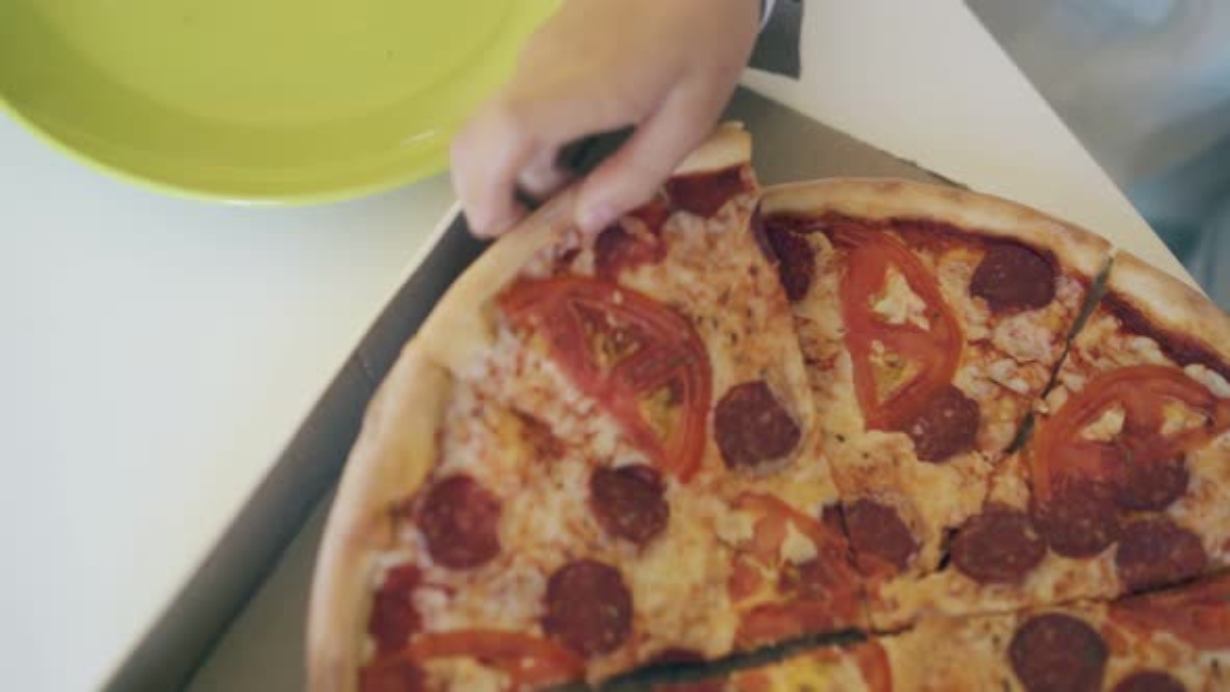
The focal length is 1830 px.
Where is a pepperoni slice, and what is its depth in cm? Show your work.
Location: (588, 607)
Endpoints: (572, 563), (603, 653)
Span in pixels = √((603 - 572)² + (653 - 563)²) = 95 px
Real span ≈ 3.0 cm
Distance = focal length × real span / span in pixels = 1830 × 3.0 / 95 = 57.8 cm
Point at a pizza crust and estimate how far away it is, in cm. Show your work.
Location: (945, 211)
Endpoints: (766, 190), (1108, 244)
Span in pixels = √((1108 - 766)² + (244 - 190)²) = 346 px
Real span ≈ 12.4 cm
Distance = focal length × real span / span in pixels = 1830 × 12.4 / 346 = 65.6 cm
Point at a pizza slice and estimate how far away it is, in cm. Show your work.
Location: (922, 355)
Endpoints: (909, 622), (930, 188)
Span in pixels = √((930 - 909)² + (622 - 188)²) = 435 px
Real span ≈ 15.4 cm
Distance = focal length × real span / span in pixels = 1830 × 15.4 / 435 = 64.8 cm
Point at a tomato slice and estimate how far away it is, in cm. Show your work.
Location: (624, 361)
Endpoints: (528, 280), (703, 434)
Span in pixels = √((703 - 528)² + (434 - 280)²) = 233 px
Real span ≈ 7.6 cm
Distance = focal length × real span / span in pixels = 1830 × 7.6 / 233 = 59.7 cm
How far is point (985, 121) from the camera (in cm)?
73.7
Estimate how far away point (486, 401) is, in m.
0.581
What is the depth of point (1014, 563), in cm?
62.6
